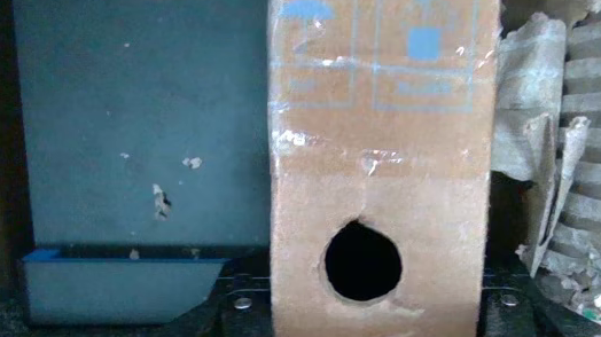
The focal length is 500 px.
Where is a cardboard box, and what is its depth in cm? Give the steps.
Location: (375, 154)
Edge pixels: (272, 204), (488, 204)
Apparent size = 488 − 272 = 216 px
True size ≈ 4.7 cm
Distance from the camera = focal length × true size ÷ apparent size = 500 × 4.7 ÷ 216 = 10.9 cm
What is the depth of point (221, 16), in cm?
27.6
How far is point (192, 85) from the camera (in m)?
0.283
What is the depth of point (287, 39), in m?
0.101
